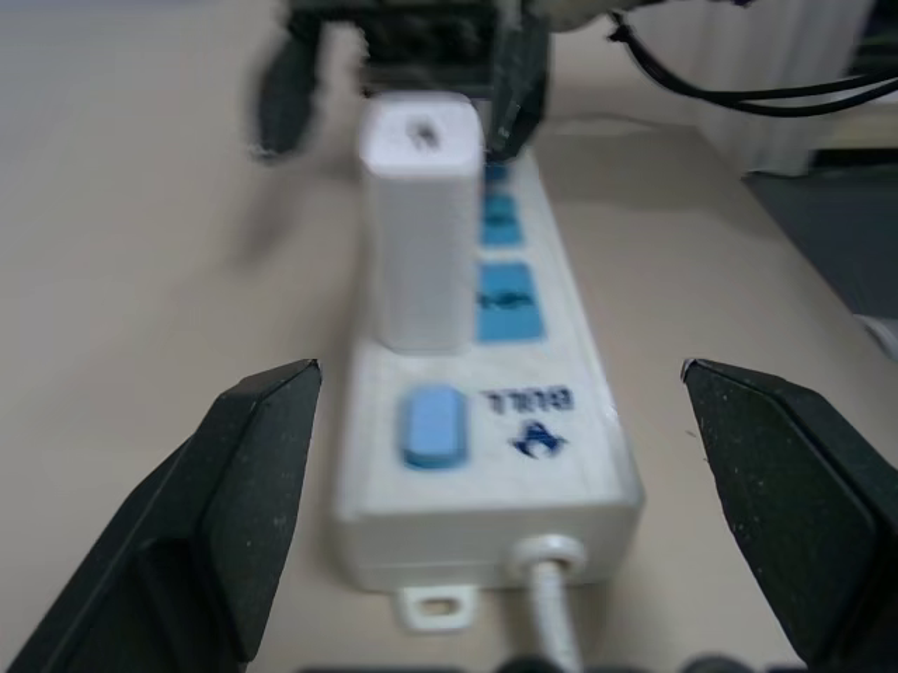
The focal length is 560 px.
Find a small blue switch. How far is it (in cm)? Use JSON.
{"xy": [431, 425], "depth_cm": 11.2}
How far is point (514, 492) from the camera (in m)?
0.10
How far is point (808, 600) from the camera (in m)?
0.07
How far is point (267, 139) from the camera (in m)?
0.18
